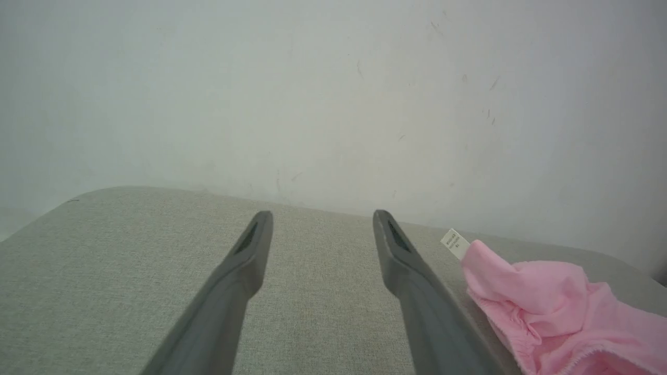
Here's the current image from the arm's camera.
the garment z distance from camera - 7.8 in
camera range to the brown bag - no brown bag in view
